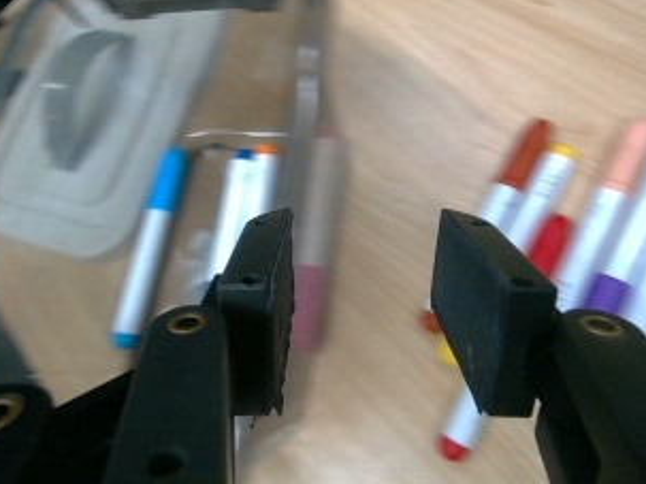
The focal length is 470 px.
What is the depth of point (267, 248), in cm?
8.7
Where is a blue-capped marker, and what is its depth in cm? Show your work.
Pixel: (146, 252)
Opposite edges: (121, 346), (178, 149)
Span in the image = sqrt((178 - 121)^2 + (346 - 149)^2) = 205 px
True span: about 13.4 cm
Distance = focal length * true span / span in the image = 470 * 13.4 / 205 = 30.7 cm
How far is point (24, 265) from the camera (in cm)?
34.4
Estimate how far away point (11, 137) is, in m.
0.383
